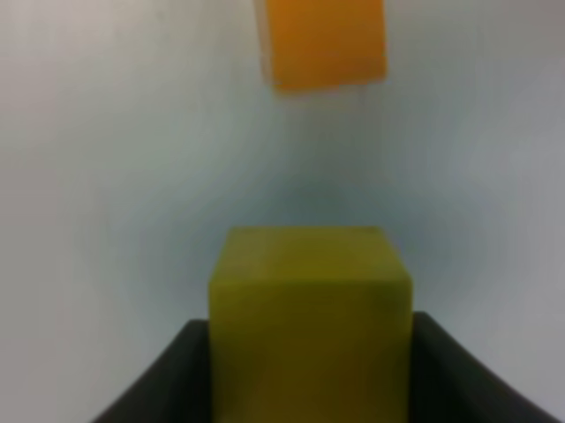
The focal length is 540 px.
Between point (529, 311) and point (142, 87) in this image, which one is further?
point (529, 311)

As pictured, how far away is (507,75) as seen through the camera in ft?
0.801

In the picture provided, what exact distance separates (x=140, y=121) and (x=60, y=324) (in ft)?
0.324

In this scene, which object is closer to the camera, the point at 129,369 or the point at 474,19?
the point at 129,369

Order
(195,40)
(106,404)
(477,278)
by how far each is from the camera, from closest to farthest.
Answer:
(106,404)
(195,40)
(477,278)

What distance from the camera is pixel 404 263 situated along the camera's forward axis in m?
0.265

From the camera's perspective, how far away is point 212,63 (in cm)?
21.4

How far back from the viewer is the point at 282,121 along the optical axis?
229 mm

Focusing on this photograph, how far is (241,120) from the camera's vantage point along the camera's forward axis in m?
0.225

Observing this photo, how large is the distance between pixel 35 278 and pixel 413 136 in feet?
0.578

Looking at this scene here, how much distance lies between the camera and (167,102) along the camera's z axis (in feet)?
0.706

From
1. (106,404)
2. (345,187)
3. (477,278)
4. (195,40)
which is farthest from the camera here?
(477,278)

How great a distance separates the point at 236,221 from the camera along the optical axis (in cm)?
24.0

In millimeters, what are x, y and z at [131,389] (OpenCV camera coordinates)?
(-30, 35, 108)

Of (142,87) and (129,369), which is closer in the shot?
(129,369)

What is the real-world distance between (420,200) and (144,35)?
0.142 m

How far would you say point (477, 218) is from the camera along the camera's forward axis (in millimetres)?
266

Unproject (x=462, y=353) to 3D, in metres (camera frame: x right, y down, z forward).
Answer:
(0.040, 0.032, 0.122)

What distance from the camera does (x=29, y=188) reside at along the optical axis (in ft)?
0.710

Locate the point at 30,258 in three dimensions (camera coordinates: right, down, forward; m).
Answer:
(-0.106, 0.019, 0.227)

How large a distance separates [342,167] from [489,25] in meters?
0.087

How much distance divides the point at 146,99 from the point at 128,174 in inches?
1.25

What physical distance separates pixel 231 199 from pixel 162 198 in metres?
0.029
